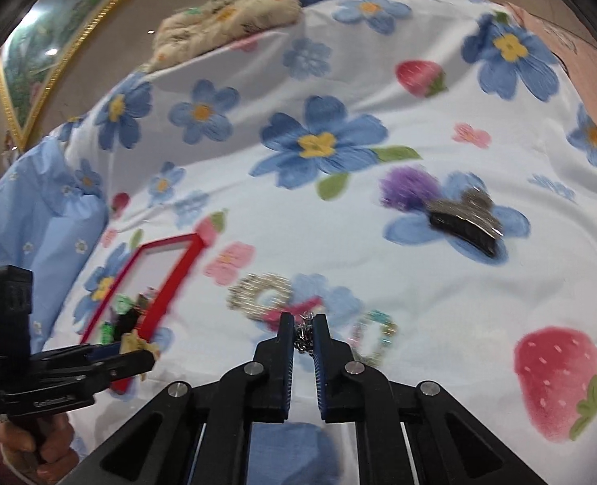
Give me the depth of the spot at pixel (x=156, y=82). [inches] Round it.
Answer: 18
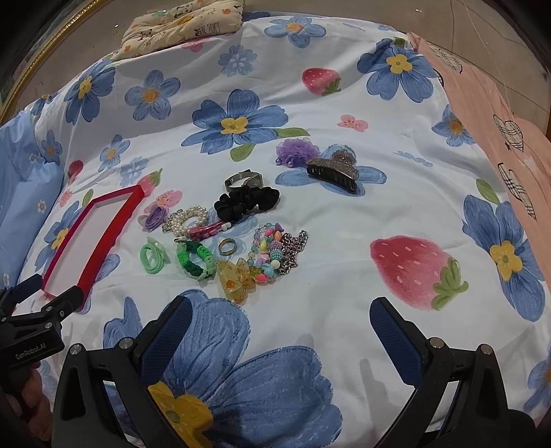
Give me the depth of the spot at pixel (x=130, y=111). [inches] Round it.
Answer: 18
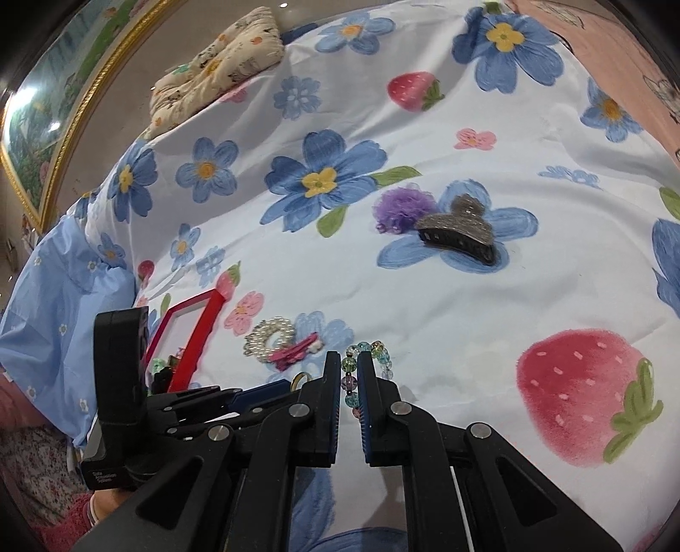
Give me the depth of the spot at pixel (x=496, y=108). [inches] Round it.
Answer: 13
